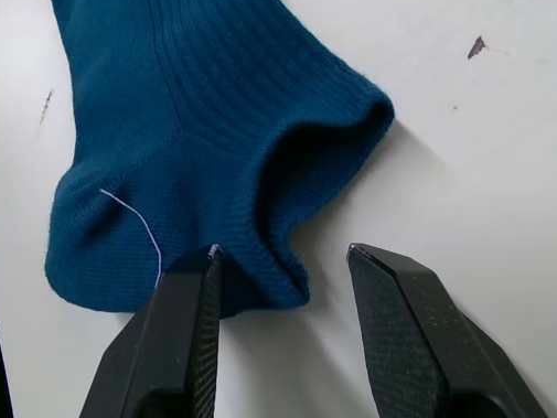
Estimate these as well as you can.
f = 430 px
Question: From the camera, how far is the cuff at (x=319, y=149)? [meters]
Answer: 0.108

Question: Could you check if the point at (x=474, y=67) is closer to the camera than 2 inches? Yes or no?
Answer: no

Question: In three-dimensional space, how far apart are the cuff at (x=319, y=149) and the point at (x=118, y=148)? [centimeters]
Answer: 6.4

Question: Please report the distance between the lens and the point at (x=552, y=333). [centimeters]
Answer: 8.5

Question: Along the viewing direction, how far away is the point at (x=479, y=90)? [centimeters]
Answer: 10.7

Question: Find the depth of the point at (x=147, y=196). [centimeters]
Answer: 11.6

